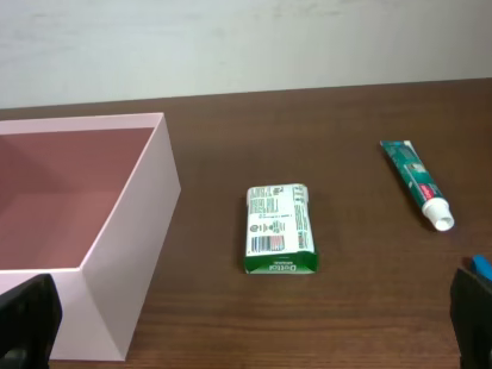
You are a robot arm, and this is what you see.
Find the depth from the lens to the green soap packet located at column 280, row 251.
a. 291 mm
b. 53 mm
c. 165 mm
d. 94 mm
a

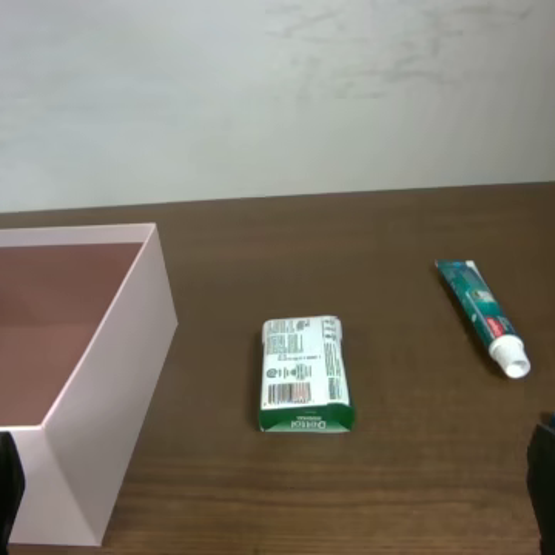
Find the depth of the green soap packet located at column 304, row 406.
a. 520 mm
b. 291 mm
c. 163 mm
b

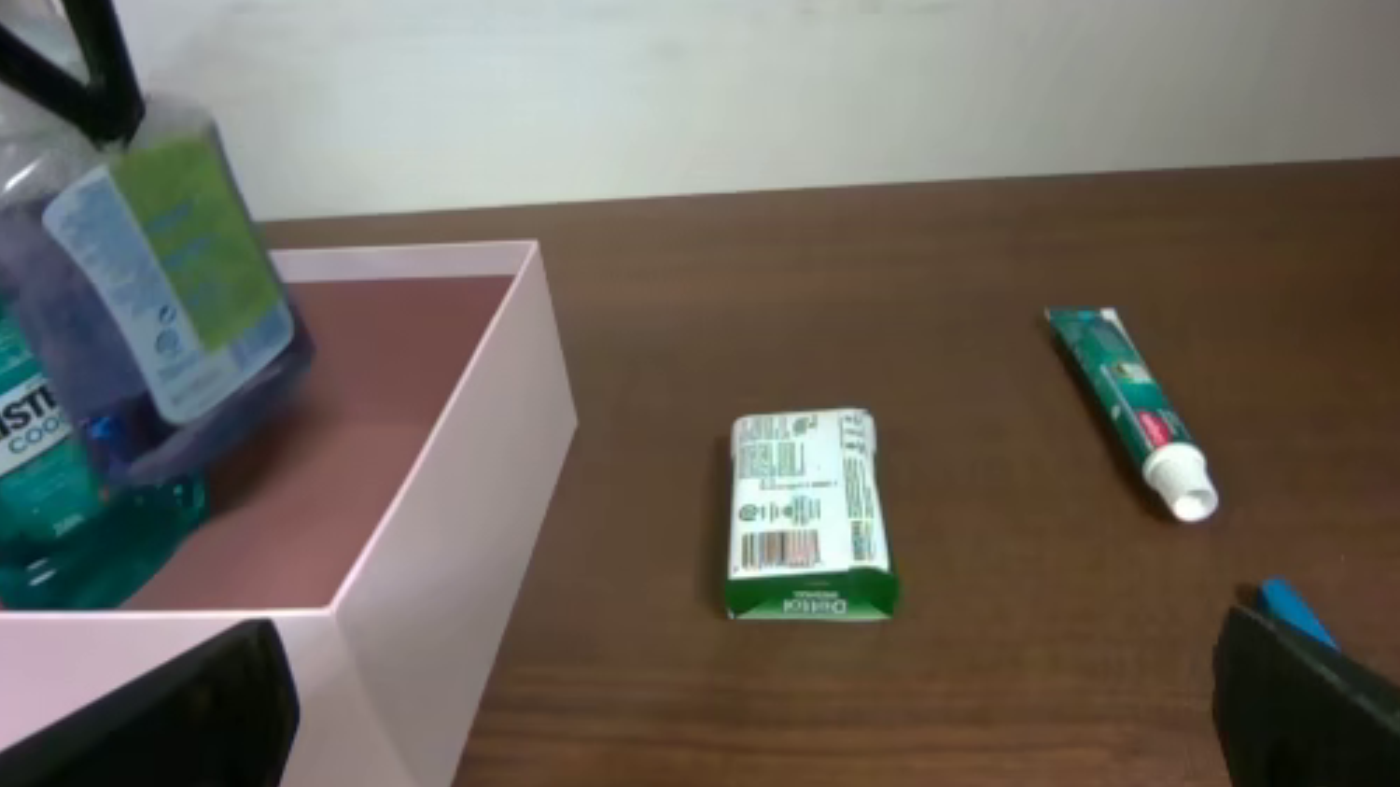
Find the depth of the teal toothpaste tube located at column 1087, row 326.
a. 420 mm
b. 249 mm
a

